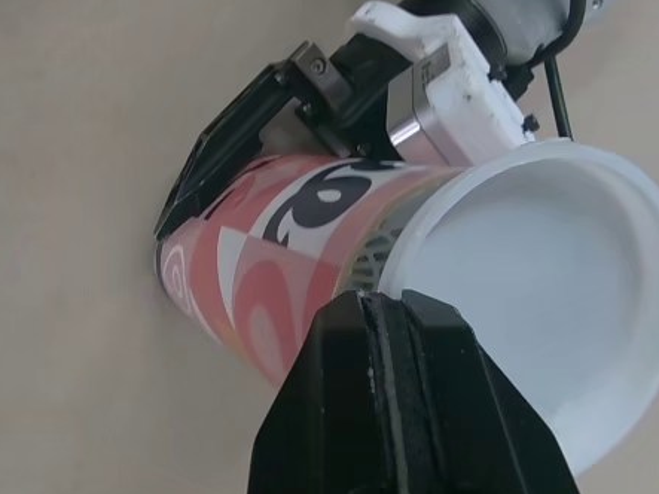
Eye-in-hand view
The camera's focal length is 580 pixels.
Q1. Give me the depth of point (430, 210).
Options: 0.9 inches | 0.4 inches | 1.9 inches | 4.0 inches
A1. 4.0 inches

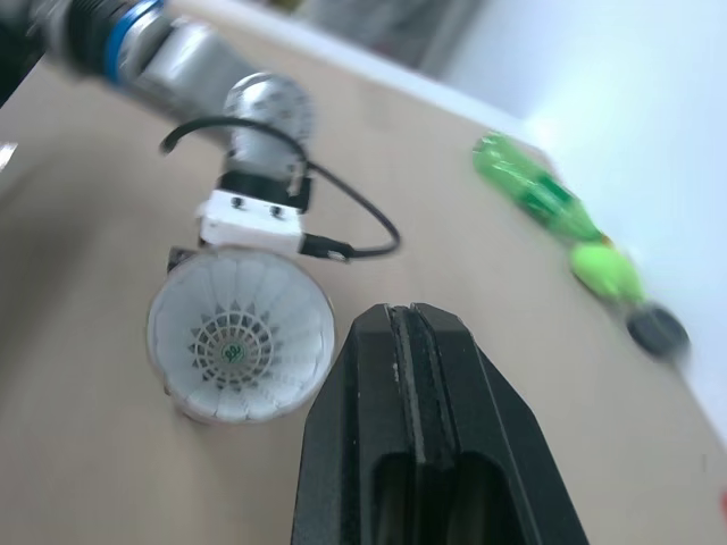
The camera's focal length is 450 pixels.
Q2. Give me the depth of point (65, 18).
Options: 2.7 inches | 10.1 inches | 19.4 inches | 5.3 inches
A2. 10.1 inches

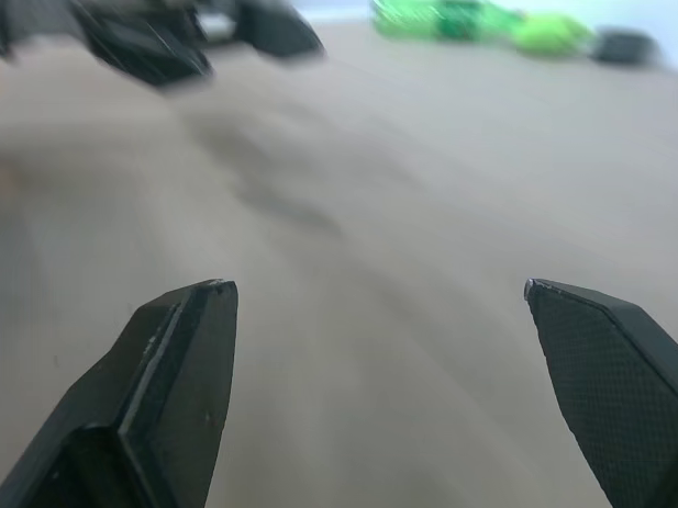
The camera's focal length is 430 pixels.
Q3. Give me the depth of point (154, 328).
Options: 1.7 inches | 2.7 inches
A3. 2.7 inches

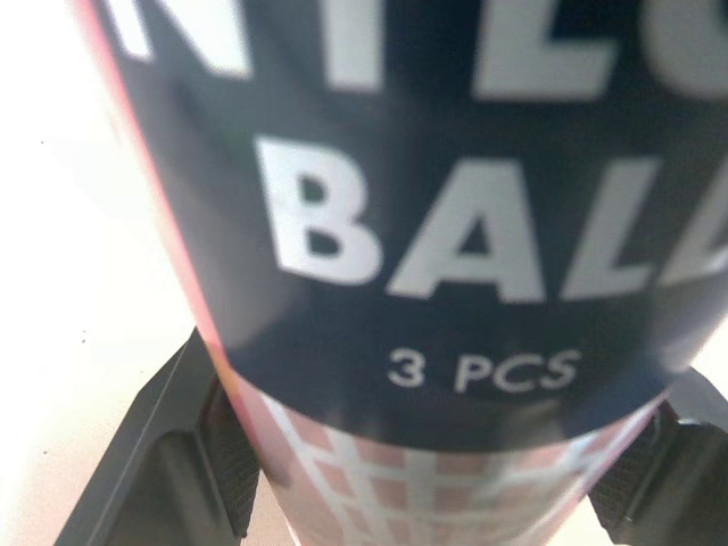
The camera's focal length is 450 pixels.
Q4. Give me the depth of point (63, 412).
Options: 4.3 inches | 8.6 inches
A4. 4.3 inches

